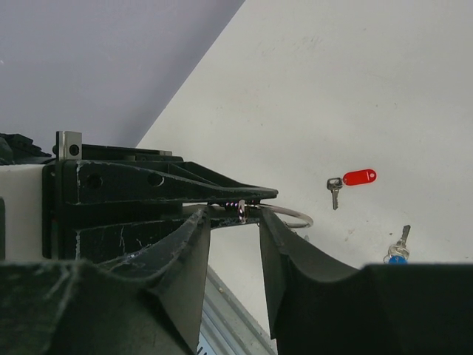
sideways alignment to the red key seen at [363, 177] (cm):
right by 19.6
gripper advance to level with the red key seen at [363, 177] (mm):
204
